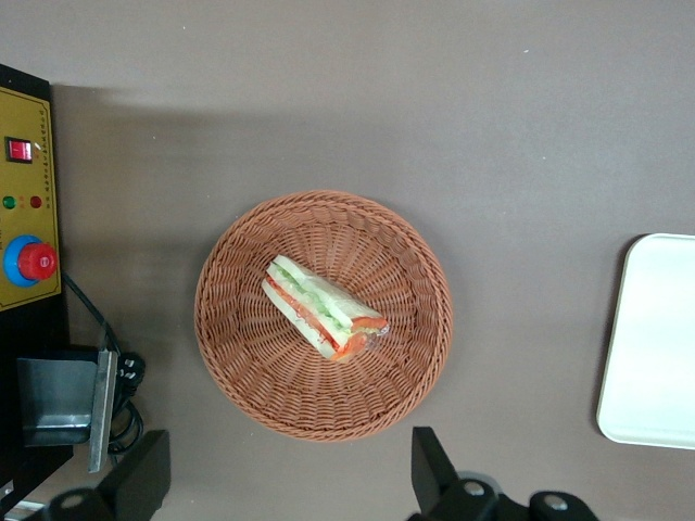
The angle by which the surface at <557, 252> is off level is 0°.
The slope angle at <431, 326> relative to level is 64°.
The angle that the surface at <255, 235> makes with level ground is 61°.
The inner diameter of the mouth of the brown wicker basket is 10.7 inches.
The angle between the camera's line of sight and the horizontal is 81°.
